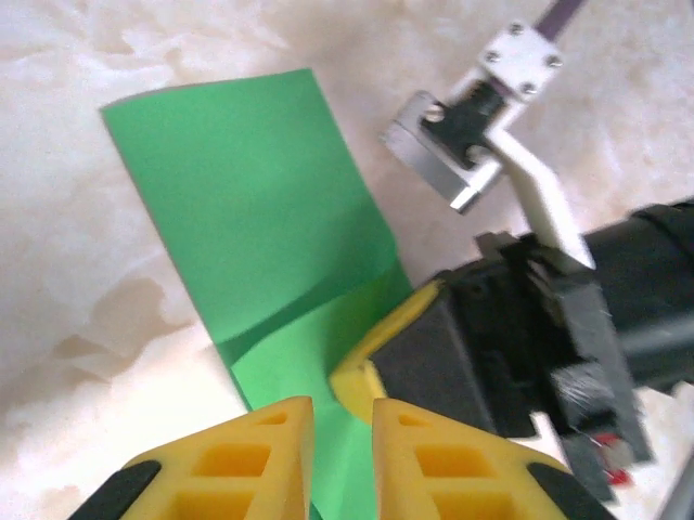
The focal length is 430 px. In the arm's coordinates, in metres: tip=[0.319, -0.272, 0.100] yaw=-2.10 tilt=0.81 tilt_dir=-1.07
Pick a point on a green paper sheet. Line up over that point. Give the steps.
Green paper sheet: pixel (275, 233)
Where the gripper would land: (243, 392)
Offset right in the image ~ 0.011 m
Offset up in the image ~ 0.066 m
Image right, in the arm's axes = (cos(yaw), sin(yaw)) = (cos(-2.10), sin(-2.10)) = (-0.505, -0.863)
Image up, in the arm's axes = (-sin(yaw), cos(yaw)) = (0.863, -0.505)
Move = offset right * image right + offset up * image up = 0.011 * (-0.505, -0.863) + 0.066 * (0.863, -0.505) = (0.051, -0.043) m
Goal = tip + move = (0.319, -0.272) + (0.051, -0.043) = (0.370, -0.315) m
Length of the move = sqrt(0.051**2 + (-0.043)**2) = 0.067 m
Lined up to begin with (within 0.02 m)? 0.067 >= 0.02, so no
